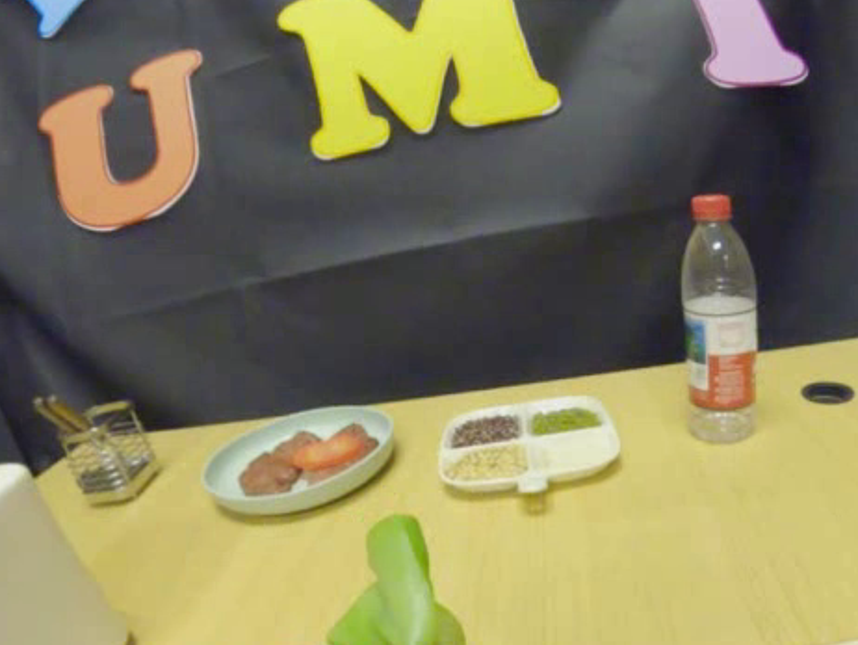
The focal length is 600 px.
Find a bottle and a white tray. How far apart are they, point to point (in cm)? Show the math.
Bottle: at (715, 270), depth ~ 43.4 cm
White tray: at (567, 456), depth ~ 50.0 cm
Offset across the image ~ 20.7 cm
Depth offset = 50.0 - 43.4 = 6.6 cm
Total distance = sqrt(offset across the image**2 + depth offset**2) = sqrt(20.7**2 + 6.6**2) = 21.7 cm
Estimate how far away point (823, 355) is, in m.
0.61
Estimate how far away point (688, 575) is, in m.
0.34
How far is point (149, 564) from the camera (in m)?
0.47
